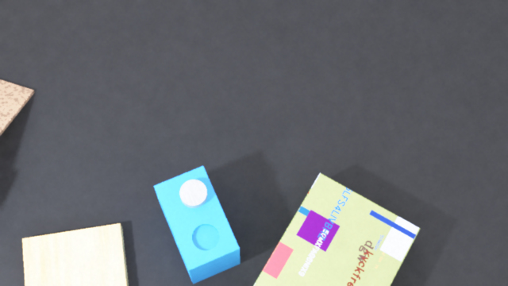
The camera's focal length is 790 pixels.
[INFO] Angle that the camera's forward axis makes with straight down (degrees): 21
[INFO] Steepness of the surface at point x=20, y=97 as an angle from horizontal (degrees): 26
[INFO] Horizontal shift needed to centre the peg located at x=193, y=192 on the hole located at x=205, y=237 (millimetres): 44
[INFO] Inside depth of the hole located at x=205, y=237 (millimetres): 5
